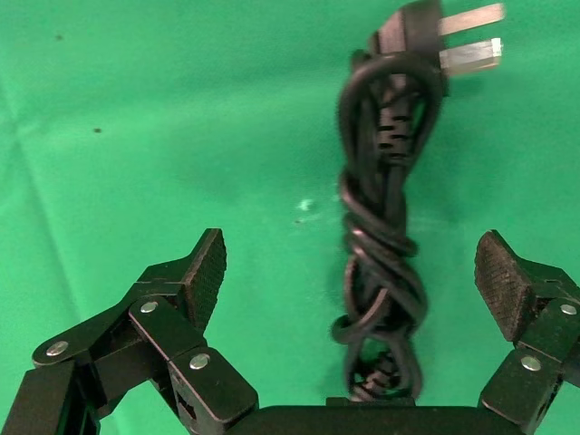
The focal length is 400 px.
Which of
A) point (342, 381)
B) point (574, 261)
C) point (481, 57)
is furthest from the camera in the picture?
point (342, 381)

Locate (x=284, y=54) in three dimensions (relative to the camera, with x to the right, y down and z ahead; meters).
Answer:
(-0.002, -0.073, 0.178)

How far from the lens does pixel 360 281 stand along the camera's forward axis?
0.571 feet

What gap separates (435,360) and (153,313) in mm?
158

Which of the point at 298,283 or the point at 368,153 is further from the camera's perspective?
the point at 298,283

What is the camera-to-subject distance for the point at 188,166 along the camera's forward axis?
0.661ft

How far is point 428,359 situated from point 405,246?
85 mm

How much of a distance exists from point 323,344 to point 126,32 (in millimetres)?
183

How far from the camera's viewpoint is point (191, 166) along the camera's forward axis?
20.1 cm

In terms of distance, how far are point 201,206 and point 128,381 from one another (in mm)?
111

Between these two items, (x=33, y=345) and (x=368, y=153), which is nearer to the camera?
(x=368, y=153)

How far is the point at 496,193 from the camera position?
174mm

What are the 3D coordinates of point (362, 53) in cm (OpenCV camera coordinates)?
(2.7, -6.2, 14.6)

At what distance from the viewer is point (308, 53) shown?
0.175 m

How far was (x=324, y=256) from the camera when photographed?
20.0cm

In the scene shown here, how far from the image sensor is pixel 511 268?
122mm

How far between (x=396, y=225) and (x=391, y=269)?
18mm

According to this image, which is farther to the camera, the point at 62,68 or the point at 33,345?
the point at 33,345

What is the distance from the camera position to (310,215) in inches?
7.70

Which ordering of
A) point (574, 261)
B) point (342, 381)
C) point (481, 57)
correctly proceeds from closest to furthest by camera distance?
point (481, 57) < point (574, 261) < point (342, 381)

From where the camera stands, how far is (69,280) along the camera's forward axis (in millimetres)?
235

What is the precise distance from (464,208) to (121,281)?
186 millimetres

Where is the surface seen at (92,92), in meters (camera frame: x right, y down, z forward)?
(-0.095, -0.060, 0.201)
